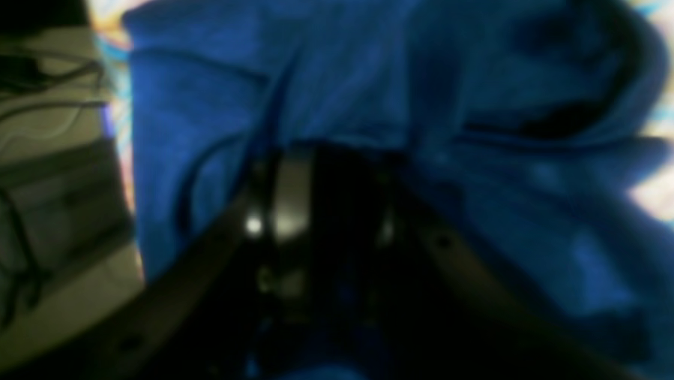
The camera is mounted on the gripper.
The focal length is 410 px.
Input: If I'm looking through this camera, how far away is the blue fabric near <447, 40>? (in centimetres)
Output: About 12.4 centimetres from the camera.
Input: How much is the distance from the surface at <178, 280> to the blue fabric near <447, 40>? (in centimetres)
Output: Around 10.0 centimetres.
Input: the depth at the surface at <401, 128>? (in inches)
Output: It's 5.0 inches away.
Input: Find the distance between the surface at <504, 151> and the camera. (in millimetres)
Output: 131 millimetres from the camera.
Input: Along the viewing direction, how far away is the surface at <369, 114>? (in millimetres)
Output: Close to 126 millimetres.
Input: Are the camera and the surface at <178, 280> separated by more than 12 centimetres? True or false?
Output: False.
